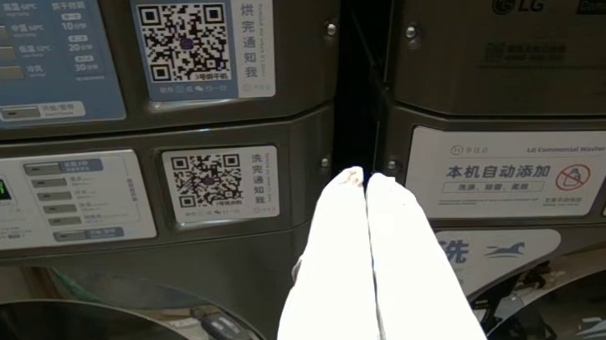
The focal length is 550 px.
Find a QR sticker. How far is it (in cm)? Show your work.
Location: (185, 27)
Edges: (144, 43), (229, 40)
Apparent size = √((229 - 144)² + (43 - 40)²) = 85 px
Real size ≈ 6.3 cm
Distance from the camera = focal length × real size / apparent size = 550 × 6.3 / 85 = 40.8 cm
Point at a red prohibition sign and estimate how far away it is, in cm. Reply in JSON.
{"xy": [576, 174], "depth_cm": 53.3}
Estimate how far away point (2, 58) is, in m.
0.40
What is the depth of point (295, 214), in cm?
55.9
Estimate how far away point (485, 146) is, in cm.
50.6
